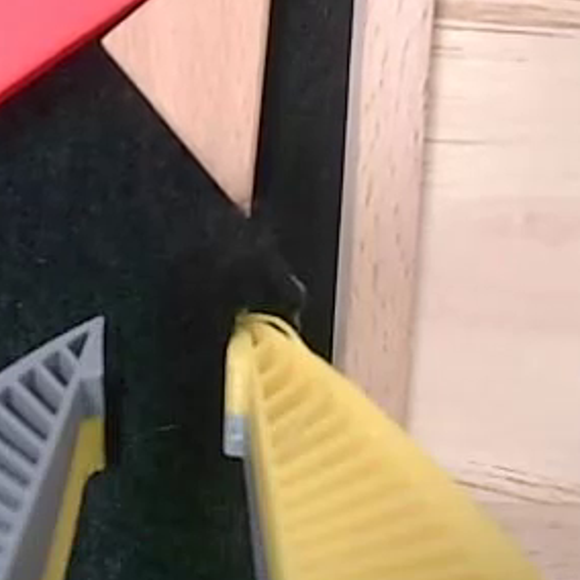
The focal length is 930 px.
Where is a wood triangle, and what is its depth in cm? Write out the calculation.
Position in the image: (207, 58)
Opposite edges: (103, 37), (265, 52)
Size in the image = √((265 - 103)² + (52 - 37)²) = 163 px
Actual size ≈ 2.4 cm
Depth = focal length × actual size / size in the image = 930 × 2.4 / 163 = 13.7 cm
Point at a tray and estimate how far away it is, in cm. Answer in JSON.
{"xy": [391, 97], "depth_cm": 14.1}
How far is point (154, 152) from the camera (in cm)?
14.3
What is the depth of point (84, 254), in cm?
14.3
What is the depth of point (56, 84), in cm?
14.2
